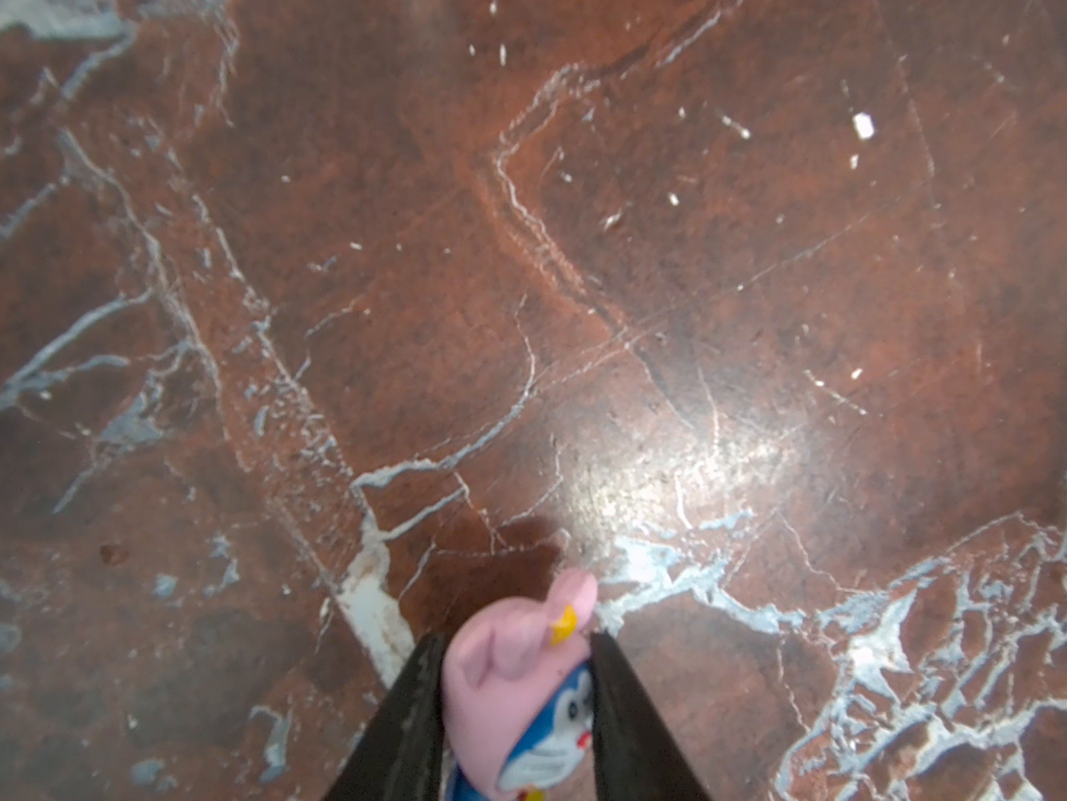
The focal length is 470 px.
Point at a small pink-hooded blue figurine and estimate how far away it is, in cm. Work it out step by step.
Pixel: (517, 682)
Edges: (442, 692), (593, 692)
Apparent size = 593 − 442 = 151 px
Physical size ≈ 2.5 cm
Distance = focal length × physical size ÷ apparent size = 470 × 2.5 ÷ 151 = 7.8 cm
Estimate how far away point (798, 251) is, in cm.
10.0
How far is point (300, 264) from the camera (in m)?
0.088
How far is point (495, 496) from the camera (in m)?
0.098
